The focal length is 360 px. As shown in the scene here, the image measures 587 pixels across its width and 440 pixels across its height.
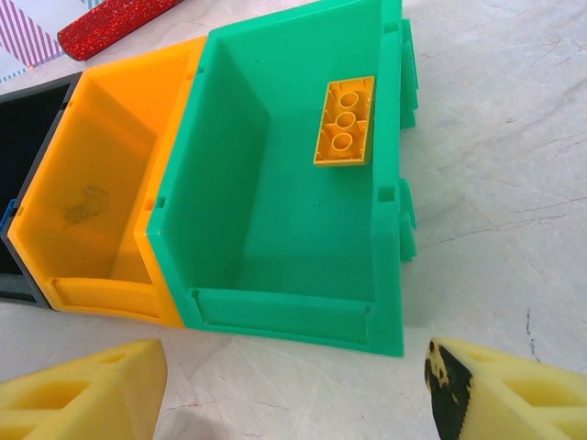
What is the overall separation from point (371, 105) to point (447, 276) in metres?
0.11

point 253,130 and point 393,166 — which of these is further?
point 253,130

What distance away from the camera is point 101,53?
455mm

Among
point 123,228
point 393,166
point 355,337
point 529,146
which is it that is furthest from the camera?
point 123,228

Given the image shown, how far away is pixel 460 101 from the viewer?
228mm

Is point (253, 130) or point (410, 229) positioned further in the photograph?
point (253, 130)

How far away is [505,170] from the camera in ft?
0.66

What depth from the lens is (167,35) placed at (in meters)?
0.41

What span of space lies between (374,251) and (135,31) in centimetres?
45.1

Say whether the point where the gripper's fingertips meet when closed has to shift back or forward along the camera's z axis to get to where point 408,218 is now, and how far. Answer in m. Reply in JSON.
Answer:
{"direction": "forward", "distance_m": 0.047}

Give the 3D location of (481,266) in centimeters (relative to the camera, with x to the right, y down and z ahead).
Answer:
(10.0, 2.4, 18.7)

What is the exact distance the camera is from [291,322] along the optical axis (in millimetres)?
177

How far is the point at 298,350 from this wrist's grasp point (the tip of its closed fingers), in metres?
0.12

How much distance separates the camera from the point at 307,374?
201 millimetres

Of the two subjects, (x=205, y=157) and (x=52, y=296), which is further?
(x=52, y=296)

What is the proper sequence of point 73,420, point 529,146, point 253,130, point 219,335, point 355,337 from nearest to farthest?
point 73,420, point 355,337, point 529,146, point 219,335, point 253,130

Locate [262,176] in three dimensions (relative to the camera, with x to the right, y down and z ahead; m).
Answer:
(-0.019, -0.033, 0.264)

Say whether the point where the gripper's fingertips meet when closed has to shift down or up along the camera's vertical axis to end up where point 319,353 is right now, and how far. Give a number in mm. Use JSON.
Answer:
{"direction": "down", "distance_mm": 40}

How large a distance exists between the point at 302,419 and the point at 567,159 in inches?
7.80

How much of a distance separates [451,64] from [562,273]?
0.15 m

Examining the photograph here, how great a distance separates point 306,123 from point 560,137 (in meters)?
0.16

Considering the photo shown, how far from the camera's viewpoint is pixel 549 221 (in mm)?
182

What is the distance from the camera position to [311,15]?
198mm

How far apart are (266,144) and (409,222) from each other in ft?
0.52

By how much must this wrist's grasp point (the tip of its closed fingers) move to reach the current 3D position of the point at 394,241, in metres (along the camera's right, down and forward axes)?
(0.038, -0.028, 0.040)

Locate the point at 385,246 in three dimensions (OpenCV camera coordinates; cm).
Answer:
(3.6, 0.9, 13.5)

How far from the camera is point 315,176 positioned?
0.25 metres
